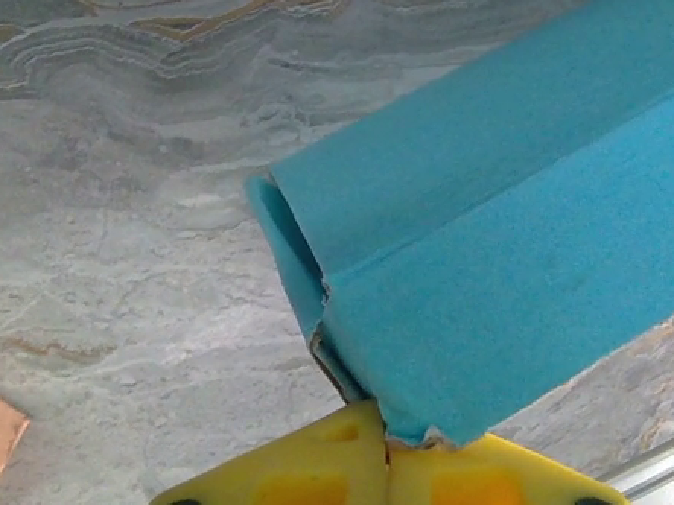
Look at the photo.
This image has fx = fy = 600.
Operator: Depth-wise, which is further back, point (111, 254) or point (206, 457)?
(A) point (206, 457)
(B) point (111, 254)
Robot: A
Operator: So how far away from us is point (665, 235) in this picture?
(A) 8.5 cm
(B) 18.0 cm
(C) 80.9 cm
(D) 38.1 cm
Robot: A
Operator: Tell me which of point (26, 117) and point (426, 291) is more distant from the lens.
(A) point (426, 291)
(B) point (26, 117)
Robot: B
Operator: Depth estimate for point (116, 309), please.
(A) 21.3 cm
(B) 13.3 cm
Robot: A
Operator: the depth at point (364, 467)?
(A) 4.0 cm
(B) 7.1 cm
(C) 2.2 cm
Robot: B
